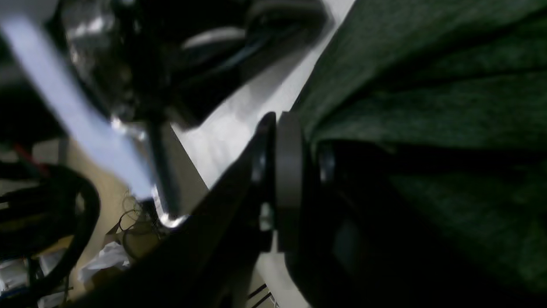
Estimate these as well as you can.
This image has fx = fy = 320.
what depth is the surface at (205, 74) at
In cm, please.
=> 17.9 cm
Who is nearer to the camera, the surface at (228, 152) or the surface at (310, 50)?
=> the surface at (310, 50)
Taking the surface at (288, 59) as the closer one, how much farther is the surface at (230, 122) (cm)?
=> 5.4 cm
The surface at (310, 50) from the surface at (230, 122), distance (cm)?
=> 9.5 cm
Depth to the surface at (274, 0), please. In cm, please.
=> 17.2 cm
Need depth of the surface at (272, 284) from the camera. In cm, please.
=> 25.6 cm
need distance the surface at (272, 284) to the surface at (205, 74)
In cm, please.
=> 17.1 cm
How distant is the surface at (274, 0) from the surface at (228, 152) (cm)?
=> 13.0 cm
